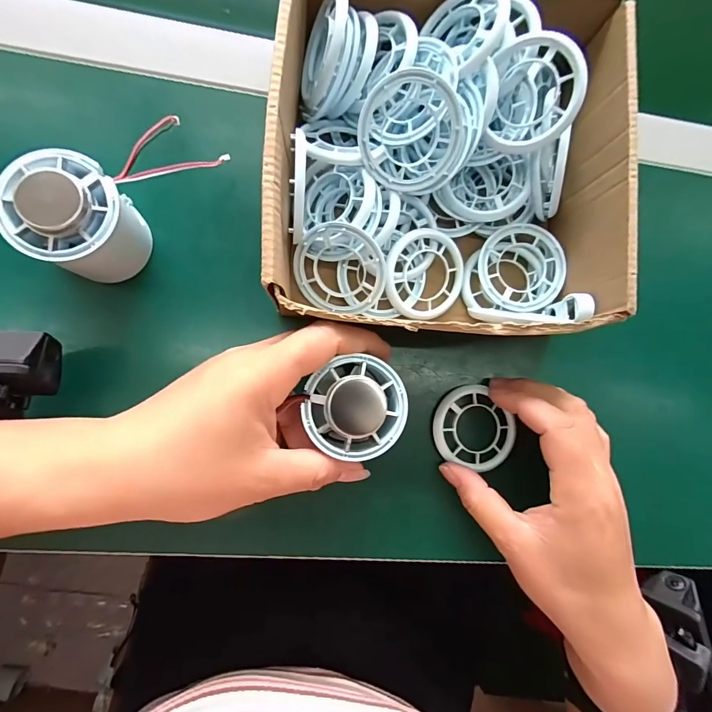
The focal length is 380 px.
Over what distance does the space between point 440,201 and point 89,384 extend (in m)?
0.253

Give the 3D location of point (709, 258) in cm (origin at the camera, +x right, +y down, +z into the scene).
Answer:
(28.2, -7.8, 30.6)

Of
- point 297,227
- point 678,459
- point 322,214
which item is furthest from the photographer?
point 678,459

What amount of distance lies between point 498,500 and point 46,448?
0.764ft

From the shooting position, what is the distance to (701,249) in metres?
0.313

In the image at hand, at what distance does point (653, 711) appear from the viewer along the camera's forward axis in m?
0.208

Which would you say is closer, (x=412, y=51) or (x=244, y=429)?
(x=244, y=429)

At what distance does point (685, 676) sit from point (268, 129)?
0.389 metres

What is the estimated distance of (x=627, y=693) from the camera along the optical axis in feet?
0.672

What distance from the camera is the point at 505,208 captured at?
0.243 m

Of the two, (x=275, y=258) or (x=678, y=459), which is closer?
(x=275, y=258)

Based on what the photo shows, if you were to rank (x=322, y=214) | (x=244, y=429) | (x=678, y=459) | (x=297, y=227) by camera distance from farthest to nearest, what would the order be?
(x=678, y=459), (x=322, y=214), (x=297, y=227), (x=244, y=429)

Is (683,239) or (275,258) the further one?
(683,239)

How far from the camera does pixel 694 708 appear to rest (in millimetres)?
518

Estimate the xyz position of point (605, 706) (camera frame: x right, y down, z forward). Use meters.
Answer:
(0.143, 0.201, 0.220)

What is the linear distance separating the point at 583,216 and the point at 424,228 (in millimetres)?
100

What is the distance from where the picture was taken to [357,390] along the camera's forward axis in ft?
0.658

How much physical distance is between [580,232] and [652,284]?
0.555 feet

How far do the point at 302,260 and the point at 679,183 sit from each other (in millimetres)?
338

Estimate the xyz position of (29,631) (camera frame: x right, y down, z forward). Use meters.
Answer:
(-0.688, 0.581, 0.809)

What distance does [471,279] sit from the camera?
0.262 m

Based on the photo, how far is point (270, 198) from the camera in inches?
7.16

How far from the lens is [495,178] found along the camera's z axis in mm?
253
